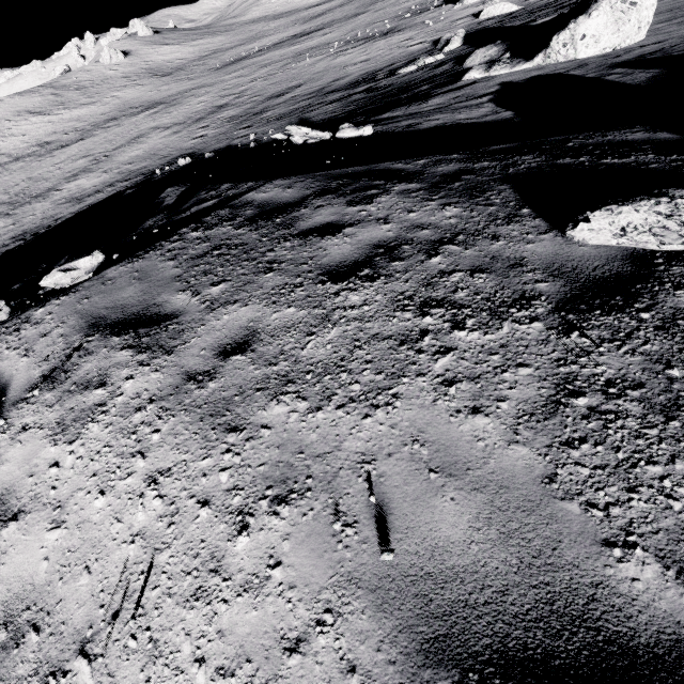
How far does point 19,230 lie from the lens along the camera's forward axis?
24.2 metres

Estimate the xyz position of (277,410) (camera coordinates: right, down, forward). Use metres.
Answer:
(-0.48, 0.51, 2.53)

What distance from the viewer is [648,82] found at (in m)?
8.84

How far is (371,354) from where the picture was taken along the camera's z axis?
2729mm

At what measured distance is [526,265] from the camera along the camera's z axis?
10.2ft

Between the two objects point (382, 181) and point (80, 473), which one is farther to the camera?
point (382, 181)

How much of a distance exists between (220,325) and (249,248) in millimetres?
1413

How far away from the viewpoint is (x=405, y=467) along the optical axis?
208cm

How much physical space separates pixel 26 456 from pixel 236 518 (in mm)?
2212

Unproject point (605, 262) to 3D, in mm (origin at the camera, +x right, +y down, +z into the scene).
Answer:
(2263, -684, 2938)

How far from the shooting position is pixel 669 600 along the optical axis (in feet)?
4.90

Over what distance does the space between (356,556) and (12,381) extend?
4005 millimetres

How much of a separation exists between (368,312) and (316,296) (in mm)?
587

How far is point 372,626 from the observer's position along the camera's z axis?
162 cm

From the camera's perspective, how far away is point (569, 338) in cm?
249

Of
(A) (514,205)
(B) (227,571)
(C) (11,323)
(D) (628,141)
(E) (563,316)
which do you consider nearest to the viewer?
(B) (227,571)

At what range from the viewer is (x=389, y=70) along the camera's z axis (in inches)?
955

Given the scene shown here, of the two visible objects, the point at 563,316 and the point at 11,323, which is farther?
the point at 11,323

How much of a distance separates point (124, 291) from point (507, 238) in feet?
14.2

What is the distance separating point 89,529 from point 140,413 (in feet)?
2.76

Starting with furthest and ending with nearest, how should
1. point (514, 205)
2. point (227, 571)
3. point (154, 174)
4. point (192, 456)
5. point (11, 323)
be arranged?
point (154, 174) → point (11, 323) → point (514, 205) → point (192, 456) → point (227, 571)

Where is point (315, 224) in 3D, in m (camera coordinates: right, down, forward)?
(-0.34, -1.52, 4.44)

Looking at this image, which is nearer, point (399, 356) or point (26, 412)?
point (399, 356)
